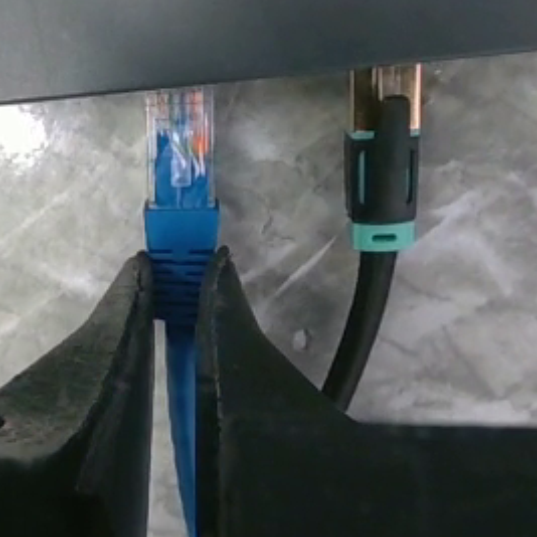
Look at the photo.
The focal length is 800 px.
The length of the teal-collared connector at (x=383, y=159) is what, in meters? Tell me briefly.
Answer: Lengthwise, the teal-collared connector at (x=383, y=159) comes in at around 0.027 meters.
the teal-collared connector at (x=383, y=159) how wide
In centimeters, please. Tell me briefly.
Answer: Width-wise, the teal-collared connector at (x=383, y=159) comes in at 1.3 centimeters.
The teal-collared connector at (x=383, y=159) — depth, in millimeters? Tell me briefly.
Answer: The distance between the lens and the teal-collared connector at (x=383, y=159) is 138 millimeters.
